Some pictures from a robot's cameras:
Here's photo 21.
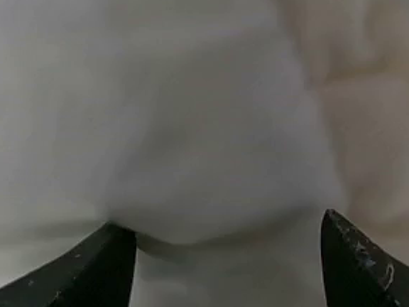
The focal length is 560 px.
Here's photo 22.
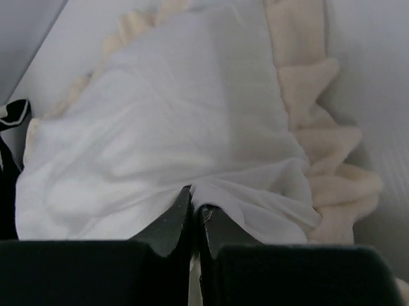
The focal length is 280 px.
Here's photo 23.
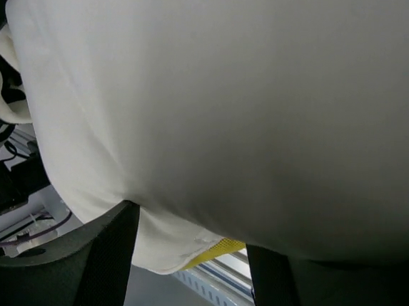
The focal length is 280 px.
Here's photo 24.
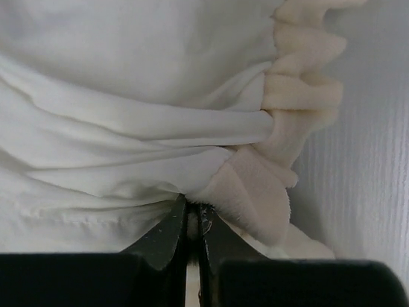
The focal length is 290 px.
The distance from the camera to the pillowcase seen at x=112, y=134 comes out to 13.5 cm.
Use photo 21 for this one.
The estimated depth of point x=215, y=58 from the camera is 13.2 cm.
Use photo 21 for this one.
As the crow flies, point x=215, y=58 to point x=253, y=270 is 5.6 cm.
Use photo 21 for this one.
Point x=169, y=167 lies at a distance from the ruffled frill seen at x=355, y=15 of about 5.8 cm.
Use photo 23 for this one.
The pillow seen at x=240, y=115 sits 8.3 cm from the camera.
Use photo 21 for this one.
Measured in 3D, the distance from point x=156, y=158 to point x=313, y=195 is 4.1 cm.
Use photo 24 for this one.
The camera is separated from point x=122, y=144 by 13.4 cm.
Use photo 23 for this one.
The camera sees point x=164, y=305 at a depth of 45.8 cm.
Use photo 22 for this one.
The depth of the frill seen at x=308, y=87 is 18.6 cm.
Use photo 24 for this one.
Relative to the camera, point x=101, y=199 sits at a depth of 14.3 cm.
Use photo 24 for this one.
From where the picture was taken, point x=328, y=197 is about 20.2 cm away.
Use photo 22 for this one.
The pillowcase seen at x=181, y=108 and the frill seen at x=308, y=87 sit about 9.1 cm from each other.
